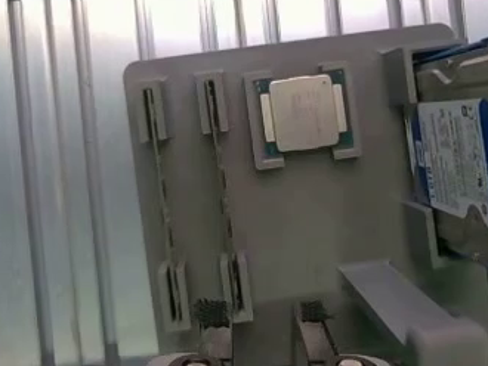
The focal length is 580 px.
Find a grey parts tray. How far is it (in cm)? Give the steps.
Position in the image: (309, 213)
Edge pixels: (289, 44), (320, 295)
Span in the image = √((320 - 289)² + (295 - 44)²) = 253 px
Physical span ≈ 15.6 cm
Distance from the camera = focal length · physical span / span in the image = 580 · 15.6 / 253 = 35.8 cm
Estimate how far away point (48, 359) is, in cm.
35.7
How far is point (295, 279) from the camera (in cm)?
35.5
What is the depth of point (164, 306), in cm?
33.7
